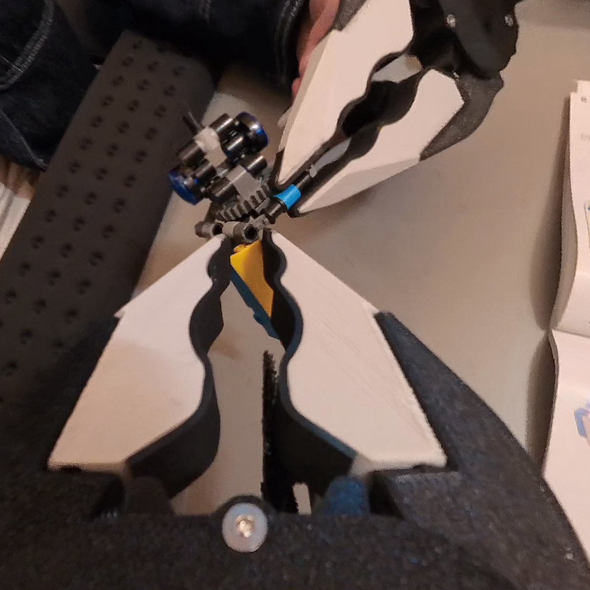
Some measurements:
Question: Compute the depth of the small gear assembly @ (227, 173) in camera coordinates.
Answer: 14.3 cm

Question: Of the point at (272, 586) and the point at (50, 342), which lies nearer to the camera?
Answer: the point at (272, 586)

Question: Report the depth value at the grey table @ (414, 265).
Answer: 26.6 cm

Question: Is the point at (565, 5) further back in the scene than the point at (71, 188)? True or false?
Answer: true

Question: Which sits closer to the camera, the point at (235, 259) or the point at (132, 147), in this frame?
Answer: the point at (235, 259)

Question: Range to the point at (209, 32)?
Answer: 28.7 cm

